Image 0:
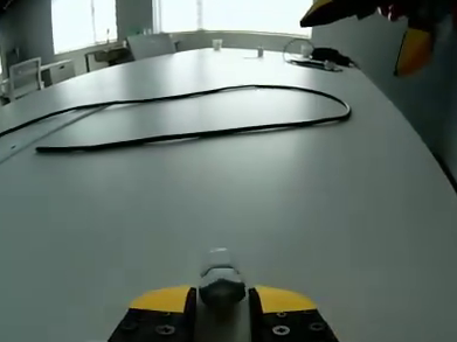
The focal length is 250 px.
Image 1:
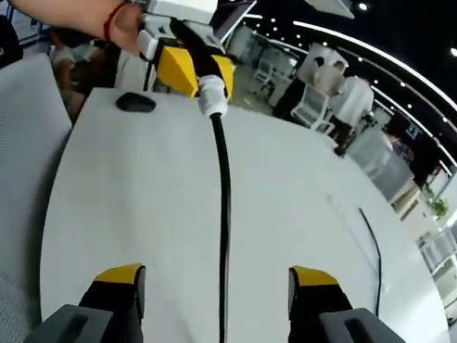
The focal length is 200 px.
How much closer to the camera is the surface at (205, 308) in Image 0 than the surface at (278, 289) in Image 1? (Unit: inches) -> 4.2
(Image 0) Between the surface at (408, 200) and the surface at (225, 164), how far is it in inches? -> 7.4
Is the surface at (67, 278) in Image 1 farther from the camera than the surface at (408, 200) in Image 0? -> nope
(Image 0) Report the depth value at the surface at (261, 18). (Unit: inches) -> 82.3
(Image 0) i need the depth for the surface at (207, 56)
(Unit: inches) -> 48.6
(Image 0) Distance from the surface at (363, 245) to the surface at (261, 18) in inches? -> 98.4
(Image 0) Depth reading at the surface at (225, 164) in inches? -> 9.6
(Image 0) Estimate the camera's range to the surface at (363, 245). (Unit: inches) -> 6.0
